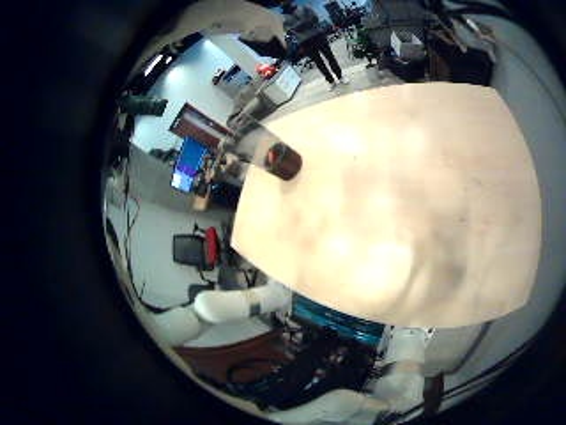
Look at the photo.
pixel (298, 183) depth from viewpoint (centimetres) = 45
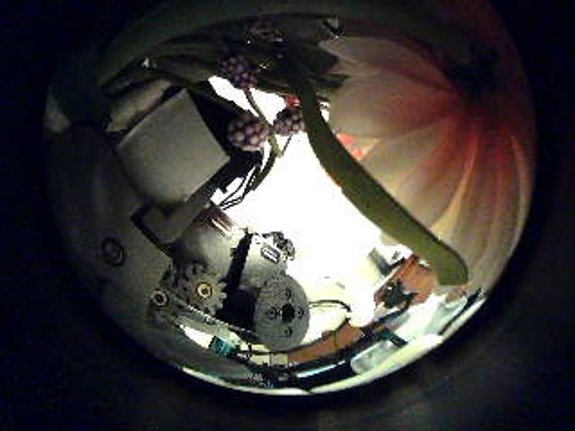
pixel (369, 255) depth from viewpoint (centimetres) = 98
